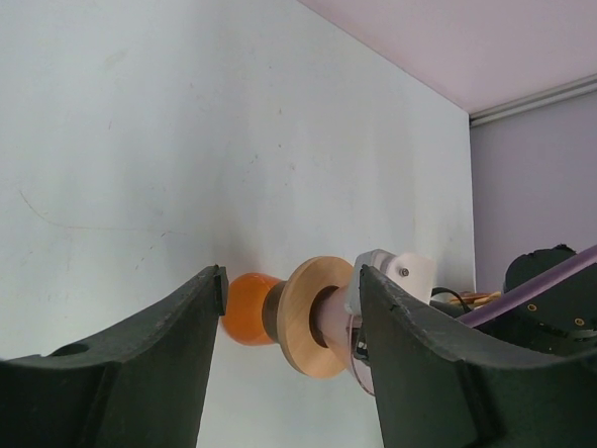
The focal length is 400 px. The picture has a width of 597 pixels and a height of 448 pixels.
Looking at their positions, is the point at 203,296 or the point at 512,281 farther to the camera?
the point at 512,281

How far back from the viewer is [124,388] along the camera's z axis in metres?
0.067

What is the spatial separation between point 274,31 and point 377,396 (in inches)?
22.10

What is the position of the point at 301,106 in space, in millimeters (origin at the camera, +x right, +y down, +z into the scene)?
(4, -176, 594)

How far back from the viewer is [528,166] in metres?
0.925

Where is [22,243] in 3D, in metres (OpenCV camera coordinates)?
(-0.243, 0.017, 0.342)

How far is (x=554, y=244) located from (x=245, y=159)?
72.9cm

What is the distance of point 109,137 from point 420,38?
0.578 meters

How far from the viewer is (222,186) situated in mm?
487

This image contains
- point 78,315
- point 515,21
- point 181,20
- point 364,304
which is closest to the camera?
point 364,304

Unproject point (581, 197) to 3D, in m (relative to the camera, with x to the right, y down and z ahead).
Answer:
(0.600, -0.056, 0.835)

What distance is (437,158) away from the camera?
33.60 inches

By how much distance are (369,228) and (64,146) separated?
46.1cm

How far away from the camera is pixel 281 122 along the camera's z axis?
1.843 ft

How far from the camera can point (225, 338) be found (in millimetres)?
464

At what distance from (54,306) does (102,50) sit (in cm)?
26.2

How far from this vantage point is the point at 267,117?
0.546 metres

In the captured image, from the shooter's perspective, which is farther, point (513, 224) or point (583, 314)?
point (513, 224)

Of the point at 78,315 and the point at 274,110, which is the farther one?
the point at 274,110

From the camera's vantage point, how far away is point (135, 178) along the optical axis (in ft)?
1.363

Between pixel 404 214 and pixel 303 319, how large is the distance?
1.442 feet

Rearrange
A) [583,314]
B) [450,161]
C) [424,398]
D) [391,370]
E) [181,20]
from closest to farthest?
[424,398], [391,370], [583,314], [181,20], [450,161]

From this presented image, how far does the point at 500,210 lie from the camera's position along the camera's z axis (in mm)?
956
